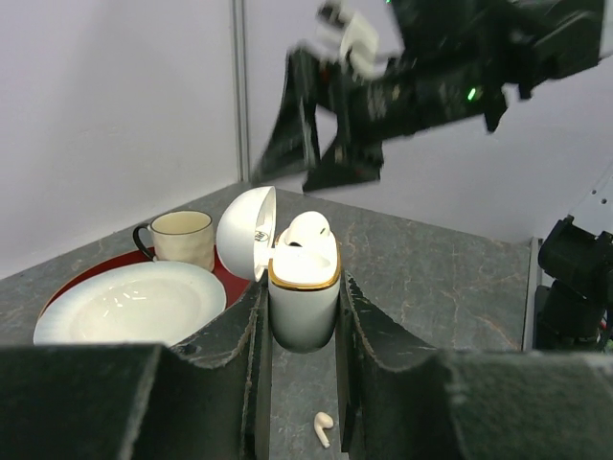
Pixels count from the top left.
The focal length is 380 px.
Work out which of the spot at (590, 228) and the spot at (245, 256) is closer to the camera.
Answer: The spot at (245, 256).
How much more remote from the camera is the spot at (103, 137) than the spot at (550, 78) in centimetres?
Answer: ~41.3 centimeters.
How far back from the spot at (404, 378) is the spot at (130, 21) along the optical axis in centimetres?
Answer: ~63.4 centimeters.
What's the camera depth reading for the spot at (462, 217) in centimetres?
Answer: ~80.0 centimeters.
